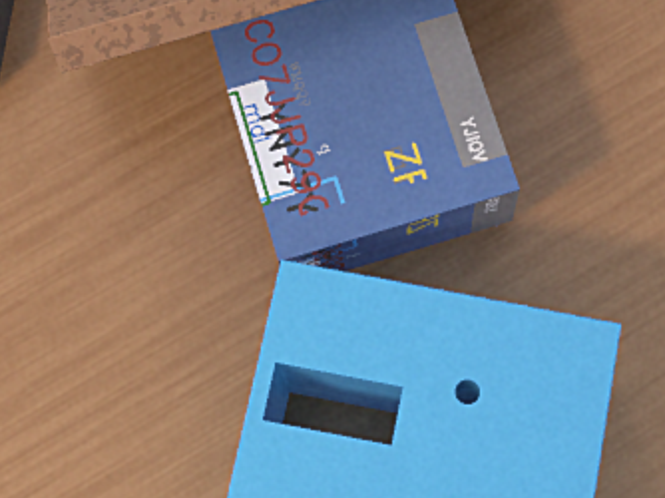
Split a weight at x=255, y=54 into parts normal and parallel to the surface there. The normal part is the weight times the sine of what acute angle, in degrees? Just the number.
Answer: 90
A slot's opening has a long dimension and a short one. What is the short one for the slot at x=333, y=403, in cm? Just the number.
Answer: 2
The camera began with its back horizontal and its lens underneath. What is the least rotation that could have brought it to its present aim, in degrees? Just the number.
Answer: 15
